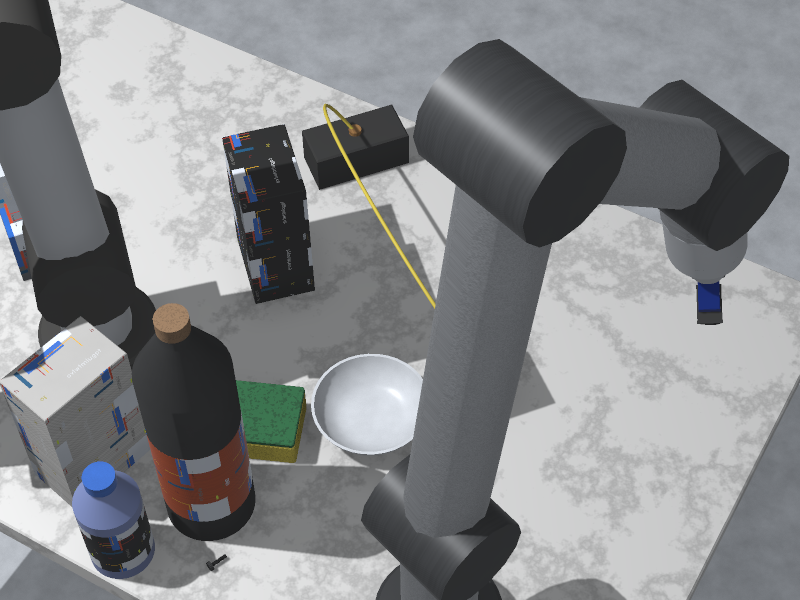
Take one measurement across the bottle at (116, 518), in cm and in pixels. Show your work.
Physical span ≈ 6.0 cm
Opposite edges: (80, 530), (144, 509)
Span in pixels = √((144 - 80)² + (530 - 509)²) = 67 px
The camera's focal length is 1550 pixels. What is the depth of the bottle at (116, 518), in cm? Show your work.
Distance = focal length · physical span / span in pixels = 1550 · 6.0 / 67 = 138.8 cm
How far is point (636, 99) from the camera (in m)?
2.998
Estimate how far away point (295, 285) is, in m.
1.673
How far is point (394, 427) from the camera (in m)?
1.582
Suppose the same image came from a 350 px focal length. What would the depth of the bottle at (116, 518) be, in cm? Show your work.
Distance = focal length · physical span / span in pixels = 350 · 6.0 / 67 = 31.3 cm
